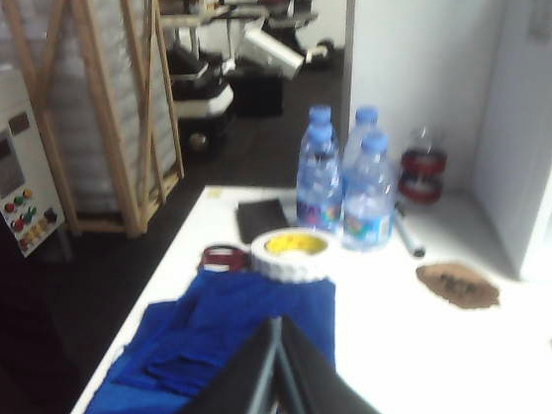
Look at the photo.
- distance camera the blue cloth located at (x=220, y=340)
Answer in centimetres. Roughly is fine.
- Approximately 45 cm
- How far is the spot at (x=15, y=73) from where the picture was taken in centimetres? Roughly is fine.
- Approximately 151 cm
- distance from camera to the spot at (x=297, y=16) in centimetres? Roughly is fine.
- Approximately 383 cm
- Which is closest to the camera between the spot at (x=548, y=189) and the spot at (x=244, y=8)?
- The spot at (x=548, y=189)
- camera to the spot at (x=305, y=350) distance pls
Answer in centimetres. Roughly is fine.
- Approximately 8 cm
